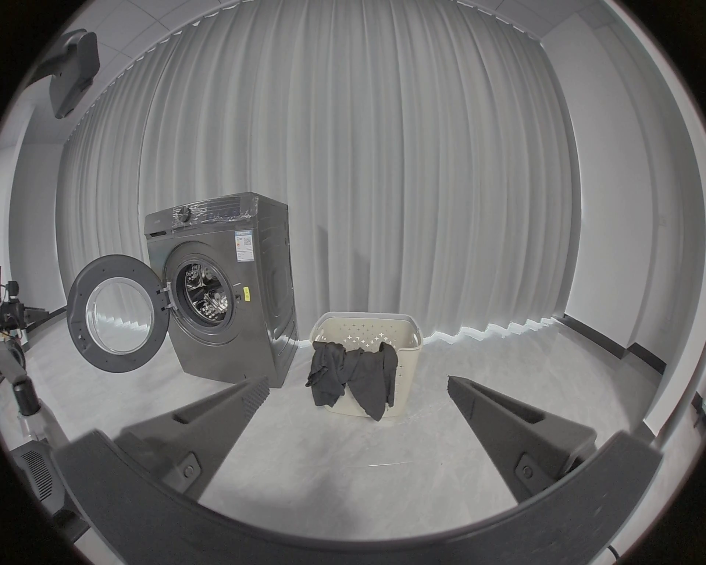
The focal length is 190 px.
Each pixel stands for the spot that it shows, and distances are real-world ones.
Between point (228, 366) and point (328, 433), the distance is 21.4 in.
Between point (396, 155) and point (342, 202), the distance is 15.3 in.
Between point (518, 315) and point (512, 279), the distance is 13.5 in.
